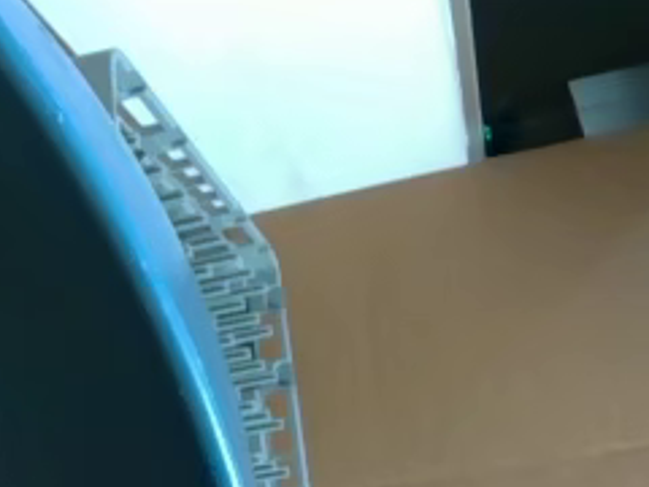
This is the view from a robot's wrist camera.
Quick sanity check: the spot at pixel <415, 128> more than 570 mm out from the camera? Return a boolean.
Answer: true
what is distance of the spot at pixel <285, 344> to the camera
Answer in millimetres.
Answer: 1048 mm
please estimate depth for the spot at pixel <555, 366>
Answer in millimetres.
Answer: 1120 mm
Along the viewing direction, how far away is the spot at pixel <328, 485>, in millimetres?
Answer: 1138 mm
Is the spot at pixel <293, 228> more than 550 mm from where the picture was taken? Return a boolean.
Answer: true
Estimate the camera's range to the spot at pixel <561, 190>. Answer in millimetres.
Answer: 1185 mm
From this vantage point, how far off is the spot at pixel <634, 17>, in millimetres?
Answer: 1240 mm
